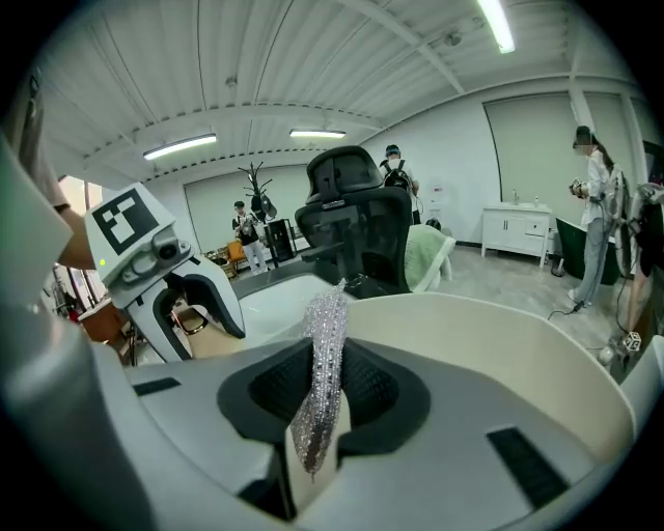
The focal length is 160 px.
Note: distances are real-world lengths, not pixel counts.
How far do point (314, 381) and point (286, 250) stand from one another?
4013 millimetres

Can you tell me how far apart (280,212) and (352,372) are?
4.401m

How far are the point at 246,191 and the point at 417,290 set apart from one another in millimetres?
4356

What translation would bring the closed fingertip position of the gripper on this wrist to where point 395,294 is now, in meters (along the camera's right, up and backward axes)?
(0.155, -0.020, -0.230)

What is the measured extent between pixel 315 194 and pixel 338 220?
0.288 meters

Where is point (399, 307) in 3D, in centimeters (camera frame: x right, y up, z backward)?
(8.3, -5.5, -17.4)

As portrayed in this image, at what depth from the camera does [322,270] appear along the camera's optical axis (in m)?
0.603

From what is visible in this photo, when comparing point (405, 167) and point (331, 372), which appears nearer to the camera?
point (331, 372)

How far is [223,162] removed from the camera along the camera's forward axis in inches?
118.58

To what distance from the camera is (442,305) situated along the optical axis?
0.511 feet

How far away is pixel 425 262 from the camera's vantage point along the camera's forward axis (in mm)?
708

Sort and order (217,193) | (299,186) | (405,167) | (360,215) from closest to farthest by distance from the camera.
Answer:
1. (360,215)
2. (405,167)
3. (217,193)
4. (299,186)

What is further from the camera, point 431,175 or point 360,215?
point 431,175

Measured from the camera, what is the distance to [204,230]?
10.807 ft

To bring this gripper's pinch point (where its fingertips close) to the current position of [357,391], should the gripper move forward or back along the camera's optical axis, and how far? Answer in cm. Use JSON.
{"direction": "back", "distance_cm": 3.1}

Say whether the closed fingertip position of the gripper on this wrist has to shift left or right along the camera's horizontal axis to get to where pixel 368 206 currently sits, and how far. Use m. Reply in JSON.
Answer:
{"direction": "right", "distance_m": 0.146}

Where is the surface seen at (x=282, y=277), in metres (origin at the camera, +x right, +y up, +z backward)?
(-0.193, -0.063, -0.617)

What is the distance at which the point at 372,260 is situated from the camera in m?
0.704

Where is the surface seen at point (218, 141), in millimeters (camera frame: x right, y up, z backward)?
(-2208, 2376, -2235)

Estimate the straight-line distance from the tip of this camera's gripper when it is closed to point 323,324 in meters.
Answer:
0.014

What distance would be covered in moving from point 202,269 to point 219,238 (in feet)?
14.305

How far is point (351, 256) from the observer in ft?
1.361

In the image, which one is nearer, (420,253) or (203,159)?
(420,253)

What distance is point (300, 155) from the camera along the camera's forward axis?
12.418 ft

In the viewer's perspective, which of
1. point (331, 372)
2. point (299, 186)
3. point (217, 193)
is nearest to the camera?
point (331, 372)

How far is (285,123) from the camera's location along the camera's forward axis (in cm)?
239.4

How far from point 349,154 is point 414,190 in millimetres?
1570
